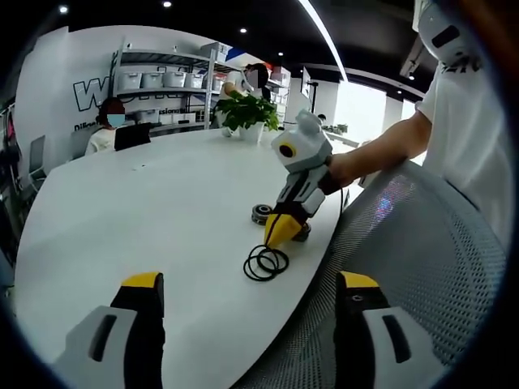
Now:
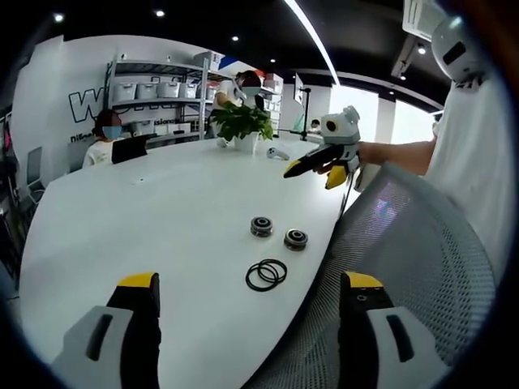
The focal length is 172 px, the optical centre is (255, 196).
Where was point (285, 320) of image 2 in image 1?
[284, 313]
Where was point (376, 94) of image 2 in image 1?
[384, 92]
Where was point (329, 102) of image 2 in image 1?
[336, 98]
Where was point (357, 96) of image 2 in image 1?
[364, 94]
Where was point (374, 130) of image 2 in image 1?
[380, 129]
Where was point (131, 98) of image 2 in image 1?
[137, 87]
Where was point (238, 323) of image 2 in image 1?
[235, 315]
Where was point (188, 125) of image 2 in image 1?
[193, 115]
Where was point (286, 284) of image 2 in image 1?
[287, 274]
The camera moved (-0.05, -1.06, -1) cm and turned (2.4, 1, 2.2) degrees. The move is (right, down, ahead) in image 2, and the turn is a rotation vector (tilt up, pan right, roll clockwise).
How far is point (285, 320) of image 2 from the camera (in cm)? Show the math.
Same point in image 1: (284, 313)
Lens distortion: too large to triangulate
Estimated depth ≈ 16.5 cm
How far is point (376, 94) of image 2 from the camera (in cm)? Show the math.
Same point in image 1: (384, 92)
Lens distortion: too large to triangulate
Estimated depth ≈ 377.2 cm
